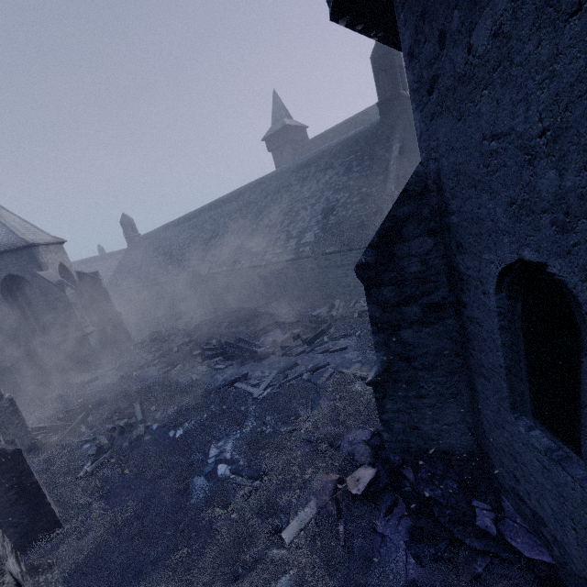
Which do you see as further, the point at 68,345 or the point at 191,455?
the point at 68,345

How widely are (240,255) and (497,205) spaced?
1958cm

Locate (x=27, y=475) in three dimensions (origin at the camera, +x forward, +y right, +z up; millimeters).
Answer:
(5785, -5234, -3589)

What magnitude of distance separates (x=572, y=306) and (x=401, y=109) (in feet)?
57.4

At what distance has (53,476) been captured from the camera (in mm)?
7953

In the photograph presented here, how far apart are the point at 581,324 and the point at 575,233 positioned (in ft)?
2.16

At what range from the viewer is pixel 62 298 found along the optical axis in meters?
15.9

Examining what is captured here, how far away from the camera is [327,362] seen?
9852 mm

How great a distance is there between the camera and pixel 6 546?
2.82 meters

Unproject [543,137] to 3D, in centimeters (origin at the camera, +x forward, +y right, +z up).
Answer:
(198, 169, 106)

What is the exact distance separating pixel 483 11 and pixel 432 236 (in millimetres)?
2057

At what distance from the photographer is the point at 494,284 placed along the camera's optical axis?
2988 mm

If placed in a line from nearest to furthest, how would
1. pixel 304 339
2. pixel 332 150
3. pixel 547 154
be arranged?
pixel 547 154, pixel 304 339, pixel 332 150

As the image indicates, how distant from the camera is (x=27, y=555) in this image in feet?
18.5

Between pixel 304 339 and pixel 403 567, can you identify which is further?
pixel 304 339

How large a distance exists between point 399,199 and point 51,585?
5.47 meters

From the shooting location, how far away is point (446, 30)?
2658 millimetres

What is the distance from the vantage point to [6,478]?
557 centimetres

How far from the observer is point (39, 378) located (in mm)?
15375

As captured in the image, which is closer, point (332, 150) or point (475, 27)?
point (475, 27)

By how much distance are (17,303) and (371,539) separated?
19318 mm

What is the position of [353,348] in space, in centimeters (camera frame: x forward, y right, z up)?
(1053, 216, -199)

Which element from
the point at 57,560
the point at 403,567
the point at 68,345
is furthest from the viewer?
the point at 68,345
